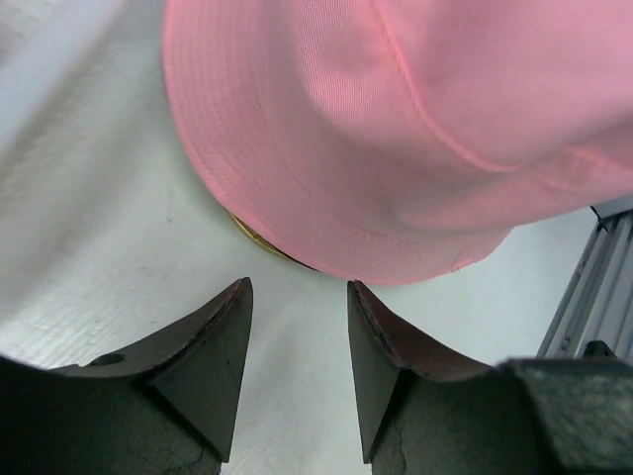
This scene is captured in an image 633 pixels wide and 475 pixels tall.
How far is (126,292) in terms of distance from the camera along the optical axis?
8.82 inches

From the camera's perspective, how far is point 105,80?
0.253 meters

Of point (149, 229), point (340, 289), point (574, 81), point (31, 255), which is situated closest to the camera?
point (574, 81)

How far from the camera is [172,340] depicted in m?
0.087

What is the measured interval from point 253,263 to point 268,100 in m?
0.126

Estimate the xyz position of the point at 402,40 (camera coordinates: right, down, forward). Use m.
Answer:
(0.023, -0.054, 0.103)

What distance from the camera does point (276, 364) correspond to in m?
0.249

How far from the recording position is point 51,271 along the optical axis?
211 millimetres

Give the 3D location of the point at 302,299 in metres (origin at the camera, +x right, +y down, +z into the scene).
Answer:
(-0.009, 0.040, 0.270)

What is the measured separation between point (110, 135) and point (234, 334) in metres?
0.191

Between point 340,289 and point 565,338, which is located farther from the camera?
point 565,338

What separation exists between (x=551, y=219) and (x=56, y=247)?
1.496 feet

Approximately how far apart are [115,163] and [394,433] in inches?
9.39

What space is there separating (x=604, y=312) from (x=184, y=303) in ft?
1.449

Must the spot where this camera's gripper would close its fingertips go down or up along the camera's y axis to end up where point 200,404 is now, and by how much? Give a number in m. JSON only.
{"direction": "down", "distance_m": 0.018}

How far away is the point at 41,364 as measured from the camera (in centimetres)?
19.8

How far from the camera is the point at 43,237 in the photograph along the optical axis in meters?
0.214

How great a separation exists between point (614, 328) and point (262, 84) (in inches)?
18.29

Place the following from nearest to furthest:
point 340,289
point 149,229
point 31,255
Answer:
point 31,255, point 149,229, point 340,289

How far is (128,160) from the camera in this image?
24.5 centimetres

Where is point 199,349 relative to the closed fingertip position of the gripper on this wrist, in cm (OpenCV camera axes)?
(-2.0, 0.6, -6.6)

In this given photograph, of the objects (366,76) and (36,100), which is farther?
(36,100)

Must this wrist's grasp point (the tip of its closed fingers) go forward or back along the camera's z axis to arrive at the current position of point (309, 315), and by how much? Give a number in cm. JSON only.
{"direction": "forward", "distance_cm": 11.9}

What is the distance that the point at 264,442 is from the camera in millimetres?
233

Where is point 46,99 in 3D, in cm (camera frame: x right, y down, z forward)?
(-16.2, -8.6, 23.2)

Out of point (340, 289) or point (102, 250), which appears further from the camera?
point (340, 289)

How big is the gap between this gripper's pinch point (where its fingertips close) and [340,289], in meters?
0.138
